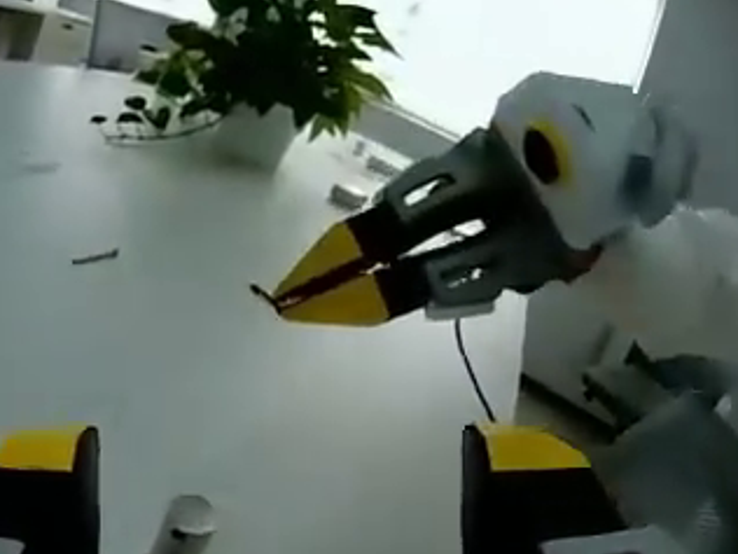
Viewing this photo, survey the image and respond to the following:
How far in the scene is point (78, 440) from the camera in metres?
0.09

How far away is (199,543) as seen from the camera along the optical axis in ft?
0.52

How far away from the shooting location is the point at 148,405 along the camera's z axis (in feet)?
0.90

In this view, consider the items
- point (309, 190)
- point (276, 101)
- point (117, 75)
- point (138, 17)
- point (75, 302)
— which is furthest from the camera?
point (138, 17)

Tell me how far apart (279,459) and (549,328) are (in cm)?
224.9

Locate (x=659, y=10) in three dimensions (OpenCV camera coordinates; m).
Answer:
(1.498, -1.192, 1.848)

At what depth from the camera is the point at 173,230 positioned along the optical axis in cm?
49.7

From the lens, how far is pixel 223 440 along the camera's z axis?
282 millimetres

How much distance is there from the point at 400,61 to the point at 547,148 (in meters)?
2.43

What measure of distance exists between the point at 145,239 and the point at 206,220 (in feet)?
0.38

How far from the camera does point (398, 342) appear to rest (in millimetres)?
509

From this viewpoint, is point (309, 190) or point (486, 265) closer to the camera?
point (486, 265)

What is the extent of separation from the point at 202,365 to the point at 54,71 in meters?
0.98

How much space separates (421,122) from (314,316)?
230.0cm

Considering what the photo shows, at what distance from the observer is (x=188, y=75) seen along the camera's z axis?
0.72 metres

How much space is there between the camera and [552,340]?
2326 mm

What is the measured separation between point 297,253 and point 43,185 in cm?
31.1

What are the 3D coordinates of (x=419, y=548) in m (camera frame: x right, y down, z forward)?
(0.038, 0.168, 0.273)

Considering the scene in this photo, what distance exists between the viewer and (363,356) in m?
0.45

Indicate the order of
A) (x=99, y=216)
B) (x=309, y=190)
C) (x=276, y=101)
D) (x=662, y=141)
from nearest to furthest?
(x=662, y=141) < (x=99, y=216) < (x=276, y=101) < (x=309, y=190)

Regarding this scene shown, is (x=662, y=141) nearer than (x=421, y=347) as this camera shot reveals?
Yes

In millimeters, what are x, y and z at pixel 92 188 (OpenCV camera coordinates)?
(-309, -96, 486)

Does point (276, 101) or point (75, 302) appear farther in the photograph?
point (276, 101)
